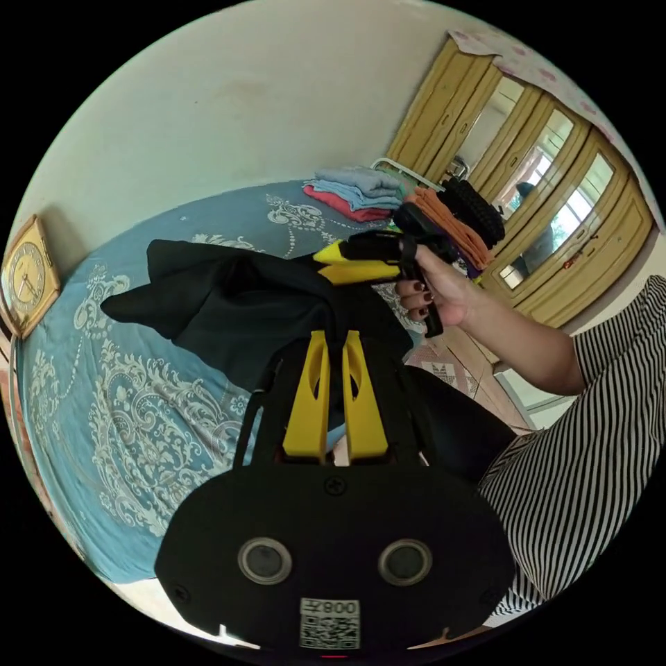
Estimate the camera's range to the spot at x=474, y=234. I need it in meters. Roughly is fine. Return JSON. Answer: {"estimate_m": 0.63}
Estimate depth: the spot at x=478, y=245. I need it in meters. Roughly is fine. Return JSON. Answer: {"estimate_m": 0.61}
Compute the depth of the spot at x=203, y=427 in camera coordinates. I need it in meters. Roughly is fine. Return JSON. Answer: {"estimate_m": 0.31}
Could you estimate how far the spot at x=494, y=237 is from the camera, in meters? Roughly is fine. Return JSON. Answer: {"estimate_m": 0.73}
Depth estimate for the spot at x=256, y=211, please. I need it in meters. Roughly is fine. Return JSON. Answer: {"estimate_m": 0.67}
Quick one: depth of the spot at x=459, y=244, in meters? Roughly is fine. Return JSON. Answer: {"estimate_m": 0.62}
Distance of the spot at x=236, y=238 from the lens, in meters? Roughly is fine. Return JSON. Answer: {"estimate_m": 0.57}
